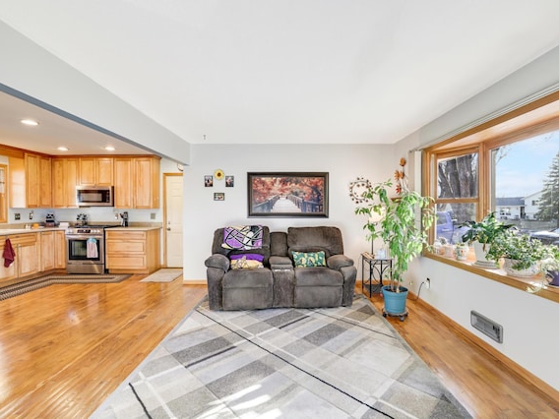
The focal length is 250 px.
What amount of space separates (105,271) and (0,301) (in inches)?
57.1

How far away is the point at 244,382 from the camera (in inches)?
72.2

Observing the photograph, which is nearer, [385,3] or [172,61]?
[385,3]

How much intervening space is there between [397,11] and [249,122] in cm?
206

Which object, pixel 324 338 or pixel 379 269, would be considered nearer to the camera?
pixel 324 338

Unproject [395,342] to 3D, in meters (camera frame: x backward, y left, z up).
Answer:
(-2.31, -1.10, -1.27)

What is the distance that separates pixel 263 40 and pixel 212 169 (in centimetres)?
286

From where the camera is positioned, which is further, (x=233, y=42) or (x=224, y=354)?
(x=224, y=354)

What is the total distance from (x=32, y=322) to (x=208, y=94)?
3.18m

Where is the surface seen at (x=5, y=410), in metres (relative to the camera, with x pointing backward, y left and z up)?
(-1.64, 1.74, -1.28)

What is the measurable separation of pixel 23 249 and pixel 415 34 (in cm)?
612

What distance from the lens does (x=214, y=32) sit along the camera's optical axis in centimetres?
148

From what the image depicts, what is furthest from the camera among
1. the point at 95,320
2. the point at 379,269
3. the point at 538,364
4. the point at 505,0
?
the point at 379,269

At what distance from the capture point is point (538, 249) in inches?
72.9

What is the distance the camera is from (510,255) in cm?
198

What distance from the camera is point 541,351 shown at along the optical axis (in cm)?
170

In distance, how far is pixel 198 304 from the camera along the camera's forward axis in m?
3.34

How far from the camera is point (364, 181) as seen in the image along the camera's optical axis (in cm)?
404

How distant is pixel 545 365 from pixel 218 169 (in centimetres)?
420

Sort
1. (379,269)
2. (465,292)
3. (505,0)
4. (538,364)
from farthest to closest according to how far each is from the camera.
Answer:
(379,269) > (465,292) > (538,364) > (505,0)

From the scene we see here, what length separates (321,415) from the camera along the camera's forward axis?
152 cm

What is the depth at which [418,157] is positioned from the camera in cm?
325

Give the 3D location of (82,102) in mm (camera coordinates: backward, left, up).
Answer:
(-1931, 1485, 807)
